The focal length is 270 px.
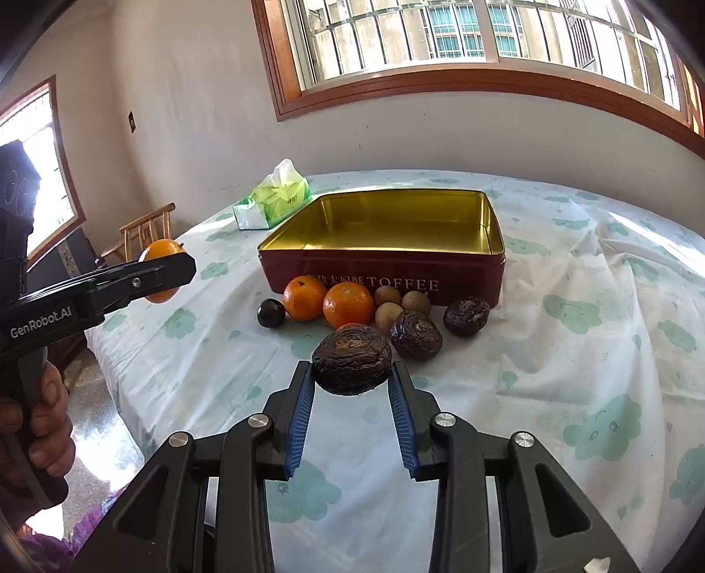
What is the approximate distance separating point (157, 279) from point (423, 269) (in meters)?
0.186

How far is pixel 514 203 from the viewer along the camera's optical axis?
0.383 metres

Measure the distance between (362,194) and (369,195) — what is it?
0.39 inches

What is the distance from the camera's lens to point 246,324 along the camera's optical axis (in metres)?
0.251

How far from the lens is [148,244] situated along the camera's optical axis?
1.065 m

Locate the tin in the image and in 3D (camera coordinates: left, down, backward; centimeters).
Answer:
[466, 285], at (-9.3, -1.1, -20.5)

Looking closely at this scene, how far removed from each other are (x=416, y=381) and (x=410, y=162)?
73.7 cm

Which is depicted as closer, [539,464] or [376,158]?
[539,464]

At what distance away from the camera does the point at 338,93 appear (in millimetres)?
672

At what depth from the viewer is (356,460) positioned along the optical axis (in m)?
0.134

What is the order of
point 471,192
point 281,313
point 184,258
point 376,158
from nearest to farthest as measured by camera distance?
point 184,258
point 281,313
point 471,192
point 376,158

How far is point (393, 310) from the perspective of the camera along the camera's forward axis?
0.650 ft

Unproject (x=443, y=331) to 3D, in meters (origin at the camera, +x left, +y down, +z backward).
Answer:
(-0.070, 0.024, -0.199)

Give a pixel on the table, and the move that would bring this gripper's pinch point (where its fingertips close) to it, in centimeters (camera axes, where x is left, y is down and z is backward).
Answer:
[572, 396], offset (-14.6, 2.8, 0.3)

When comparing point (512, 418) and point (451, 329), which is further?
point (451, 329)

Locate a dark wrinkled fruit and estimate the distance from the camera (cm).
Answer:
(350, 361), 11.0 cm

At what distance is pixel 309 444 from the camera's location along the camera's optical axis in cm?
14.7

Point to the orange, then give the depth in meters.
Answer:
(162,250), 0.131 meters

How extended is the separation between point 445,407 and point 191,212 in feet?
6.582

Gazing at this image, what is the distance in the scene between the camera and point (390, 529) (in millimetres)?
99

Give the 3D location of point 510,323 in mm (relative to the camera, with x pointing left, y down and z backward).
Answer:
(-126, 19, -189)
